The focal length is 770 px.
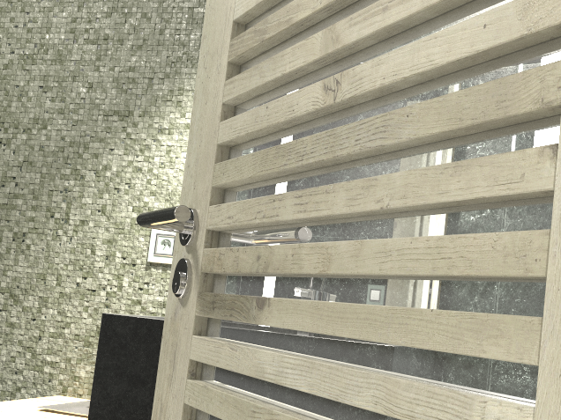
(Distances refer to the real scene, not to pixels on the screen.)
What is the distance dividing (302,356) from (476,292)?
0.31 m

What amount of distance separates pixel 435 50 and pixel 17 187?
8.40 ft

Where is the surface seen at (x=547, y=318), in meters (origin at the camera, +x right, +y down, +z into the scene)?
(0.19, 0.08, 0.53)

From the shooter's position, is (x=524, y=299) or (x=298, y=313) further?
(x=298, y=313)

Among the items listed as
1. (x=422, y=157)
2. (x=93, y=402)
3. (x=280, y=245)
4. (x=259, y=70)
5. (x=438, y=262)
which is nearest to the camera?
(x=438, y=262)

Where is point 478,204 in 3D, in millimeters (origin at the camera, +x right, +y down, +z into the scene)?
(173, -5, 660)

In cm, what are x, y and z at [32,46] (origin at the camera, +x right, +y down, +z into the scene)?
(-92, -61, 311)

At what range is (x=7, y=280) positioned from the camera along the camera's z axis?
2982 millimetres

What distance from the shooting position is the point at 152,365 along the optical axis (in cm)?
204

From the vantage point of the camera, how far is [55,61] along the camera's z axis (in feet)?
10.1

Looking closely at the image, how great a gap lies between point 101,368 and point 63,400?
72cm

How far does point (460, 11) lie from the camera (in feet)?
2.40

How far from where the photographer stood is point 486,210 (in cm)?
65

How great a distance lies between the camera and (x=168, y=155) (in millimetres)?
2832

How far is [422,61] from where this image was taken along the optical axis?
742mm

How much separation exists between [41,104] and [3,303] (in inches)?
29.4

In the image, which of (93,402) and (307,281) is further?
(93,402)

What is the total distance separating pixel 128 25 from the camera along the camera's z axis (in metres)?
2.98

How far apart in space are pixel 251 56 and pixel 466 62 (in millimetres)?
548

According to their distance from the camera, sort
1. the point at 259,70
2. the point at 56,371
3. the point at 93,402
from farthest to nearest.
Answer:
the point at 56,371 → the point at 93,402 → the point at 259,70

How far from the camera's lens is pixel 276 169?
3.30 feet

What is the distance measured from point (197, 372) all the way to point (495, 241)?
0.69 meters

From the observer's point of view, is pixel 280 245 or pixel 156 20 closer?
pixel 280 245
